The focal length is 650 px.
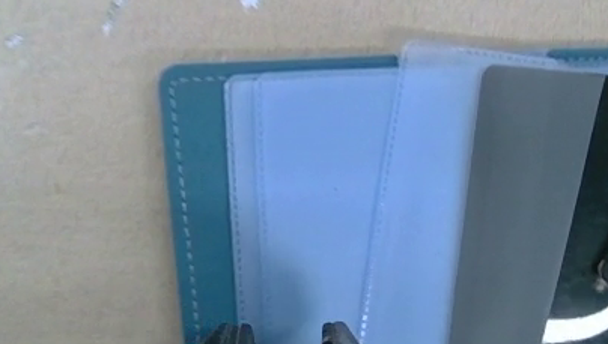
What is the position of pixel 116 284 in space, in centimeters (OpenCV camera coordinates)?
(-4.5, 2.7, 15.5)

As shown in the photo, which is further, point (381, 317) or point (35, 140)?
point (381, 317)

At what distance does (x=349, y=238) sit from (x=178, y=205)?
4.4 centimetres

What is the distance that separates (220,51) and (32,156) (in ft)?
0.161

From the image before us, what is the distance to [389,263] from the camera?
0.547 feet

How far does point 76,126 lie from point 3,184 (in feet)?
0.067

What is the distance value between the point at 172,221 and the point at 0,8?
59mm

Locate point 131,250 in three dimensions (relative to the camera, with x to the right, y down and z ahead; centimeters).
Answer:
(-4.1, 1.9, 15.4)

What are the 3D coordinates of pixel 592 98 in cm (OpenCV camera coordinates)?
(7.5, -1.9, 16.9)

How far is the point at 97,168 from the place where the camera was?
0.495 ft

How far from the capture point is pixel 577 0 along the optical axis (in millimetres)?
176

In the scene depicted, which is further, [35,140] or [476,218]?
[476,218]

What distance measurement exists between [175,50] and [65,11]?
2.5 centimetres

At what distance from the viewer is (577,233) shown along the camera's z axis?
0.567ft

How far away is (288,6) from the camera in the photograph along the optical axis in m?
0.158

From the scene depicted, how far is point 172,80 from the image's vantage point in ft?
0.501

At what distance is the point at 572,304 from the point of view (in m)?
0.175

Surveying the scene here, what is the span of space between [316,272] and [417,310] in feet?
0.097

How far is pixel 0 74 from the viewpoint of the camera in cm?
14.4

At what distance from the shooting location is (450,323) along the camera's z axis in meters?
0.171
